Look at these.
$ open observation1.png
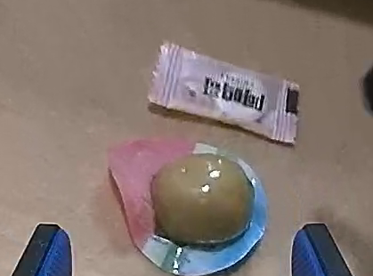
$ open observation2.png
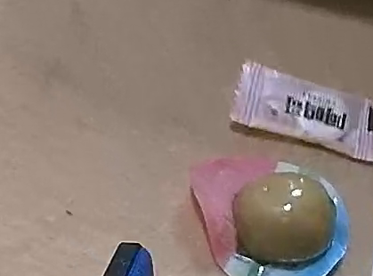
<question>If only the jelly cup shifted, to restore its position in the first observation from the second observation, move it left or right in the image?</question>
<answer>left</answer>
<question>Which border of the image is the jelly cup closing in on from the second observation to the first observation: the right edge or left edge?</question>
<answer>left edge</answer>
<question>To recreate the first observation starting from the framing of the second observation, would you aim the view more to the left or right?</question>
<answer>right</answer>
